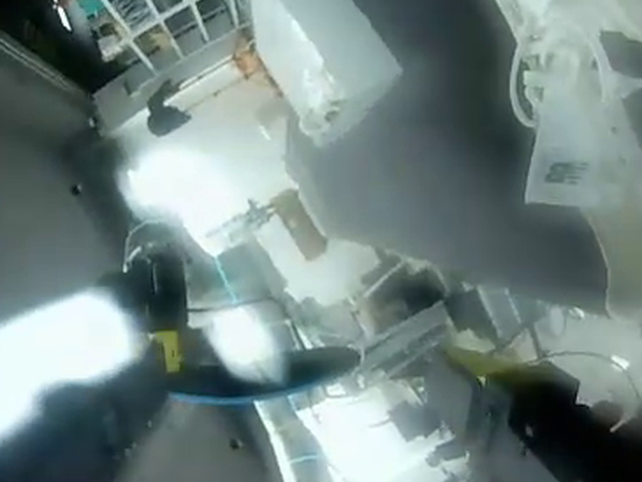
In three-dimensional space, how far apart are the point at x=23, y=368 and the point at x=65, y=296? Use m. 1.67
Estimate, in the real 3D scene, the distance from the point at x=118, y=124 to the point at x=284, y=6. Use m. 5.20
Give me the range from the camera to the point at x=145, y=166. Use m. 4.63
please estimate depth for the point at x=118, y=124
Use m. 4.60
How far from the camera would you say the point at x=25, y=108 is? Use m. 2.89
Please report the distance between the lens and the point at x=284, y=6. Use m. 0.46
